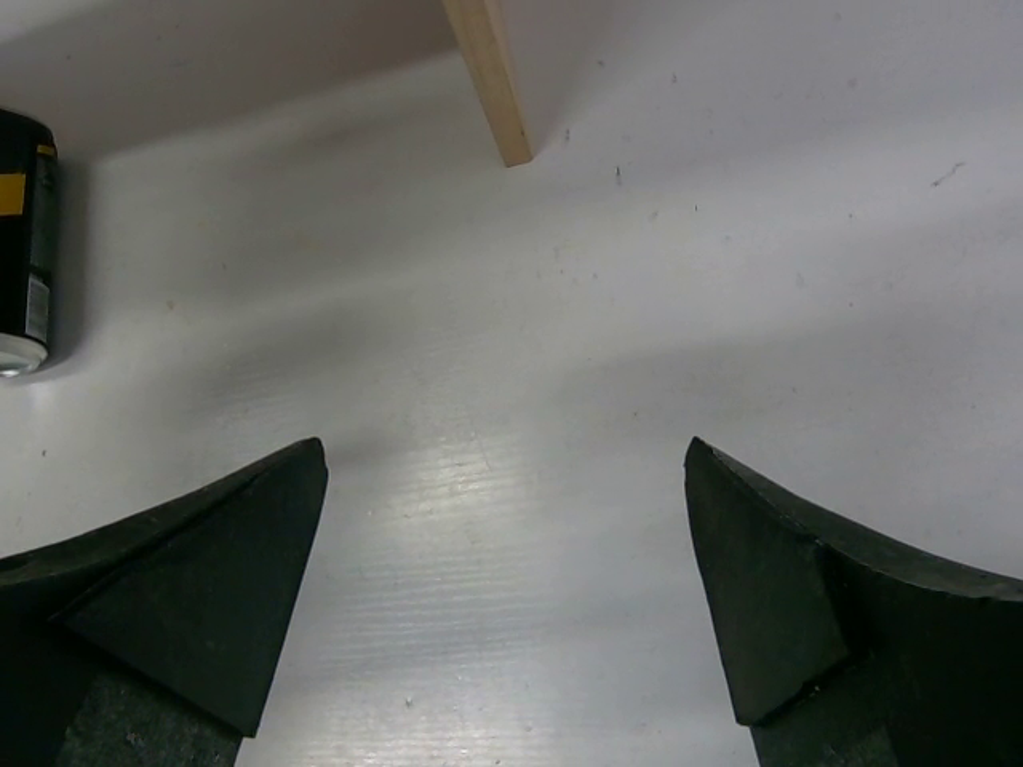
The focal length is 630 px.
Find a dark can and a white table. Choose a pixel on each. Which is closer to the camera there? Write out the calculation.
Dark can: at (24, 240), depth ≈ 33.9 cm
White table: at (720, 288), depth ≈ 29.3 cm
Comparison: 29.3 < 33.9
Closer to the camera: white table
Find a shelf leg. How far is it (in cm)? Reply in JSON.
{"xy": [486, 80], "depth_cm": 26.8}
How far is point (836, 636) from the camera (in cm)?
7.5
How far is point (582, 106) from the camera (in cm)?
33.1
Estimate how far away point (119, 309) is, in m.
0.357
